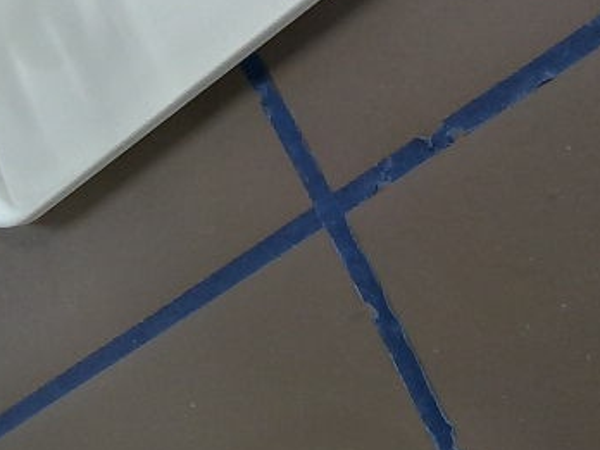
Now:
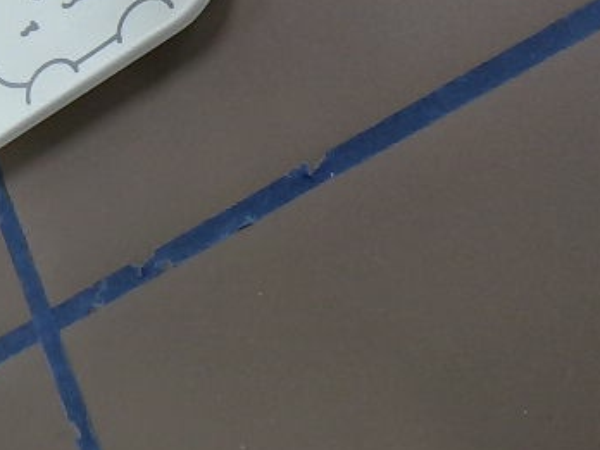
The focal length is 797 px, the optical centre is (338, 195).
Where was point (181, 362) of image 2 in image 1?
[485, 229]
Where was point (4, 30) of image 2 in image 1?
out of view
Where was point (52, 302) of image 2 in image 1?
[334, 186]
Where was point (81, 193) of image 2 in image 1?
[356, 75]
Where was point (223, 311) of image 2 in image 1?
[527, 171]
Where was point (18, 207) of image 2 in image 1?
[287, 99]
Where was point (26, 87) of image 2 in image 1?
out of view
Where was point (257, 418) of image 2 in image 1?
[578, 275]
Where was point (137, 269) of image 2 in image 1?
[425, 142]
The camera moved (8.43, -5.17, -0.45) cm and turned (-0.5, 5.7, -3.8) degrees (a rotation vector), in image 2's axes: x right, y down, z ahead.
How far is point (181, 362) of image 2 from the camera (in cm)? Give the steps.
Same point in image 1: (485, 229)
Lens distortion: small
Corrected for the turn = (485, 229) rotated by (0.5, -5.7, 3.8) degrees = (402, 229)
Parallax in x = 402 - 181 = 221 px
Pixels from centre = 402 - 338 = 64 px
Depth = (focal length * move right - pixels from centre * move ahead) / parallax = (797 * 8.43 - 64 * (-0.45)) / 221 = (6718.71 - (-28.8)) / 221 = 6747.51 / 221 = 30.5 cm
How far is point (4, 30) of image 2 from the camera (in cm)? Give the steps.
Same point in image 1: out of view, so can't triangulate
Estimated depth ~ 34.8 cm
